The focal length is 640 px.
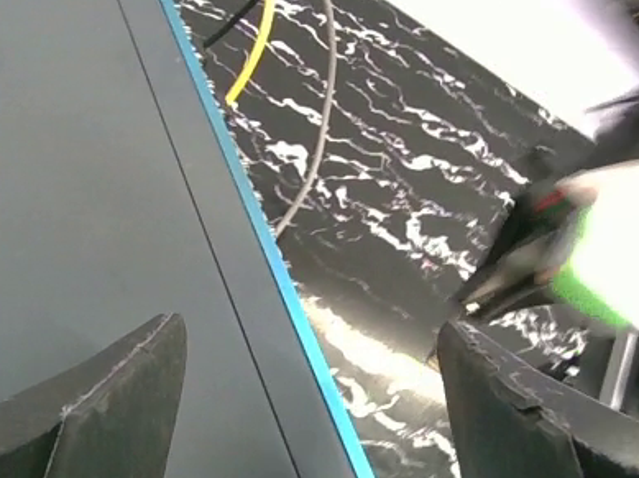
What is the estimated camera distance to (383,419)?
54.0 cm

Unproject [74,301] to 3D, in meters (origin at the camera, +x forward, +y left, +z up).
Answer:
(0.183, 0.070, -0.018)

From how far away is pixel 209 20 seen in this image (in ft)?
2.18

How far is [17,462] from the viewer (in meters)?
0.07

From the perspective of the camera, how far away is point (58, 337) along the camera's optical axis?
6.96 inches

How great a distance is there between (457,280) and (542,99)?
0.945 ft

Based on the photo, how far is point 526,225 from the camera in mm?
336

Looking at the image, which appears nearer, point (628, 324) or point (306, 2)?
point (628, 324)

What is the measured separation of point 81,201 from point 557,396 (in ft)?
0.51

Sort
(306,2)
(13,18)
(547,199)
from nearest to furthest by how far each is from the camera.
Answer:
(13,18)
(547,199)
(306,2)

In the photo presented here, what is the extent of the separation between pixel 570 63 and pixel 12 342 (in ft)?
2.50

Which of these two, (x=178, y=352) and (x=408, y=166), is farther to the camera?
(x=408, y=166)

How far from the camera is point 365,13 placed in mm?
738

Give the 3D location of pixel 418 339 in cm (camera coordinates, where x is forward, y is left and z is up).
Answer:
(58.2, -9.0, -9.1)

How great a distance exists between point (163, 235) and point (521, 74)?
0.67m

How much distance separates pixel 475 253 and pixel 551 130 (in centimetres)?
21.5

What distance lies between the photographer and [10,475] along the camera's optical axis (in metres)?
0.07

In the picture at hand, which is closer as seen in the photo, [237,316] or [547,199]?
[237,316]

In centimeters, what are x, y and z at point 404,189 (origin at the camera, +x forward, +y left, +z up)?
(64.8, -8.6, 4.9)

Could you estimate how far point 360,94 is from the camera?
2.242 feet

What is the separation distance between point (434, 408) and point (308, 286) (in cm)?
15.4

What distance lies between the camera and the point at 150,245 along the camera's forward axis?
0.20m

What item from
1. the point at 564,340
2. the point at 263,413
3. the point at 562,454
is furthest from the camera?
the point at 564,340
